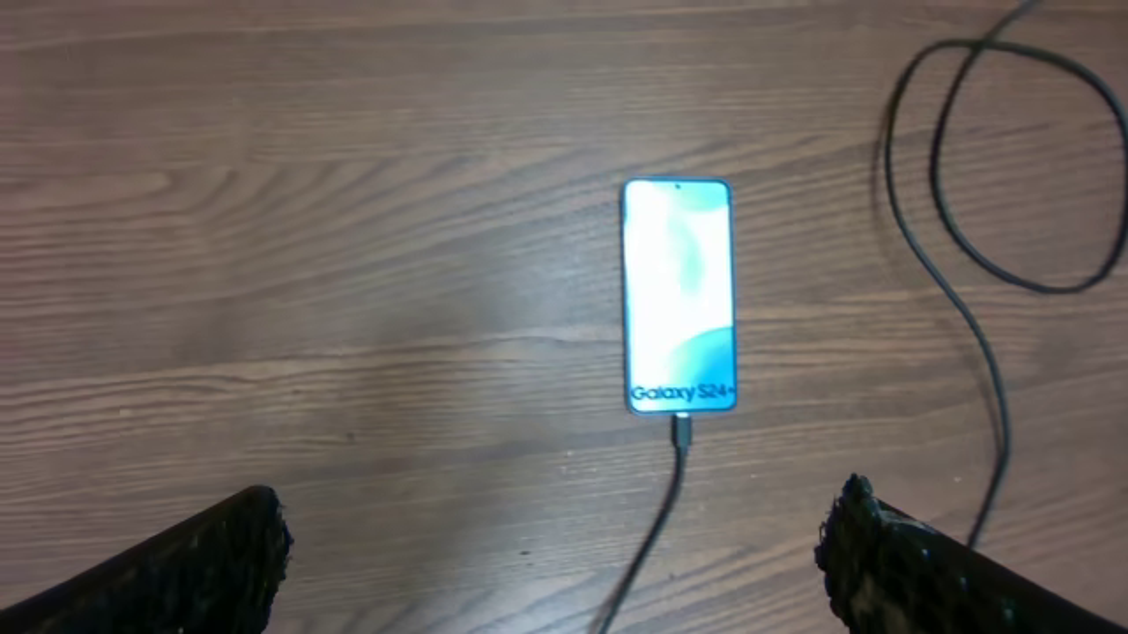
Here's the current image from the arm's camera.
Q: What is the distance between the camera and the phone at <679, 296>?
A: Approximately 39.1 centimeters
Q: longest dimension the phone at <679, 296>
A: Approximately 15.9 centimeters
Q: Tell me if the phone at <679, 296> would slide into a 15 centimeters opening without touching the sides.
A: Yes
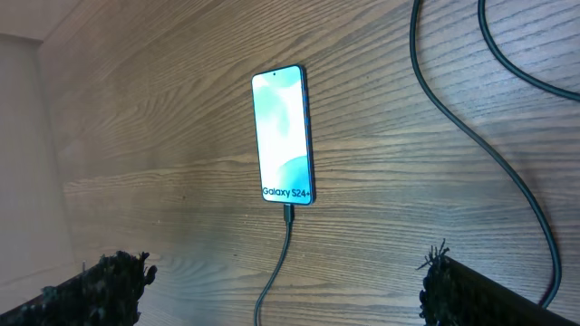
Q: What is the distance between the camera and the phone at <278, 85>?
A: Approximately 34.4 centimeters
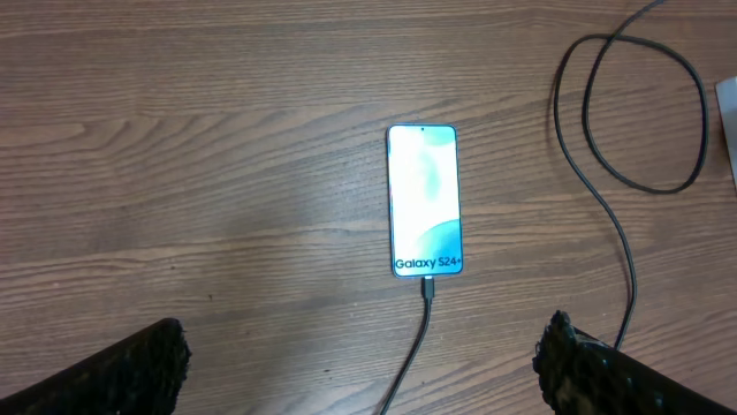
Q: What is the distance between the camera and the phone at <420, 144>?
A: Approximately 39.8 centimeters
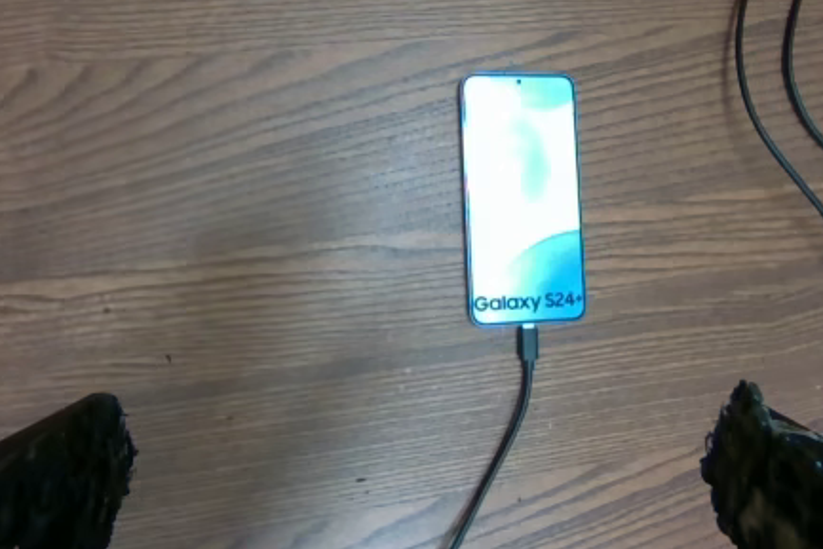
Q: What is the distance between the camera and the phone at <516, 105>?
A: Approximately 39.9 centimeters
